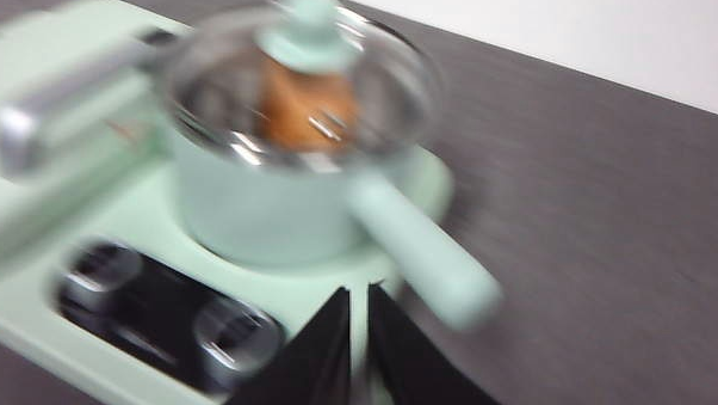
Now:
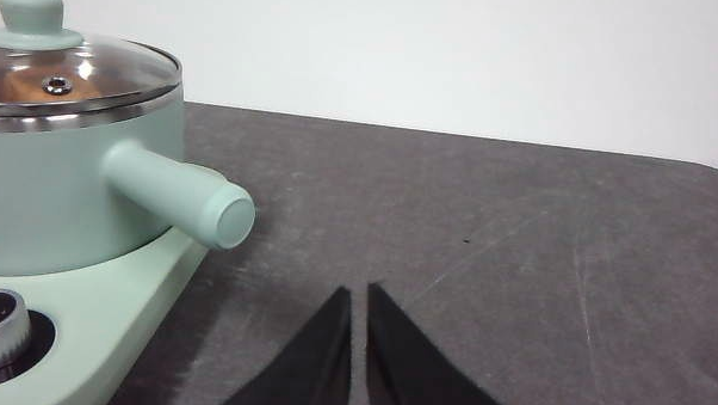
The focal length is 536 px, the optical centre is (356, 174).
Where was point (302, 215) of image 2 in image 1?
[507, 203]
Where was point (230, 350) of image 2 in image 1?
hidden
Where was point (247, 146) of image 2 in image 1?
[458, 91]
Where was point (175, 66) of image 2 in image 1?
[427, 80]
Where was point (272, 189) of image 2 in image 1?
[479, 159]
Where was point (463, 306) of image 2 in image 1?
[670, 372]
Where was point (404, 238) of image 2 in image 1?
[617, 260]
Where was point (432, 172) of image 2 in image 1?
[662, 166]
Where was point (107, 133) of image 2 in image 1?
[361, 174]
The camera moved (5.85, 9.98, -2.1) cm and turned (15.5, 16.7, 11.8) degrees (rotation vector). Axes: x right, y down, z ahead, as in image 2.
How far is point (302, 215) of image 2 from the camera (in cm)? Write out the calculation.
In image 1: (507, 203)
Lens distortion: small
Corrected for the turn = (507, 203) rotated by (-15.5, -16.7, -11.8) degrees = (368, 334)
Disparity in y = 334 − 215 = 119 px
Pixels from centre = 334 − 174 = 160 px
Depth = (focal length × move down − pixels from centre × move ahead) ÷ disparity = (536 × 9.98 − 160 × (-2.1)) ÷ 119 = (5349.28 − (-336)) ÷ 119 = 5685.28 ÷ 119 = 47.8 cm
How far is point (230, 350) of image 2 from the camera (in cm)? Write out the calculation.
In image 1: hidden, so can't triangulate
Depth by eye ≈ 32.2 cm
